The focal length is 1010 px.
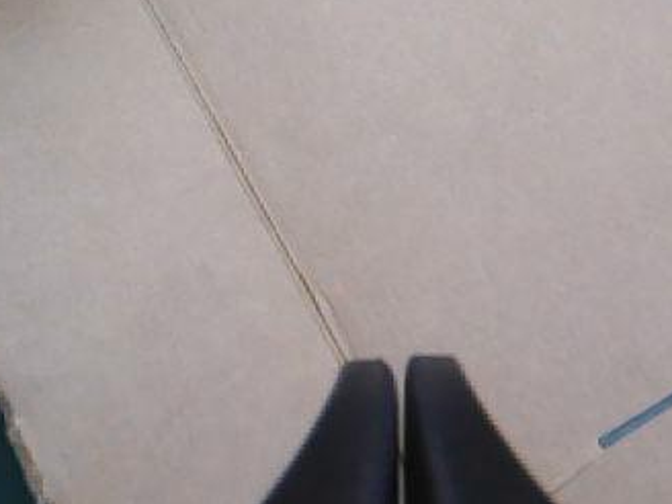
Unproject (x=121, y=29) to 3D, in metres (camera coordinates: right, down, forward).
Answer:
(-0.073, -0.076, 0.345)

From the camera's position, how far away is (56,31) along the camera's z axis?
34.4 cm

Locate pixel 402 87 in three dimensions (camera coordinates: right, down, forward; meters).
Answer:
(0.023, -0.056, 0.339)

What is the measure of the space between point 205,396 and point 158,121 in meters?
0.092

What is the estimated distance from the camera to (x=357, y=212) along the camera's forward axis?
0.328 meters

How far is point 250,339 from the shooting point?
1.044ft

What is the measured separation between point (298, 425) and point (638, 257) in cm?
11.9

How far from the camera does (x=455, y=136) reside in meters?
0.334

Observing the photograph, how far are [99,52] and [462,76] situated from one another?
0.402 feet

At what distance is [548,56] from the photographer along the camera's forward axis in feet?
1.118

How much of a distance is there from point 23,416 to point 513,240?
15.9cm

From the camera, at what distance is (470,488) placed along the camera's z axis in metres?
0.088

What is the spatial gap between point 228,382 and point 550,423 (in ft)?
0.321

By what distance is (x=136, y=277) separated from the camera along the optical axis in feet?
1.063

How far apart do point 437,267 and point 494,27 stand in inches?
3.51

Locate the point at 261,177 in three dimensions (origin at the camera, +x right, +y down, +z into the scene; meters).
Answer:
(-0.024, -0.025, 0.332)

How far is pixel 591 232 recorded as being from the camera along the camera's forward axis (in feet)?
1.059

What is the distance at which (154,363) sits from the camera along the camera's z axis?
31.7 centimetres
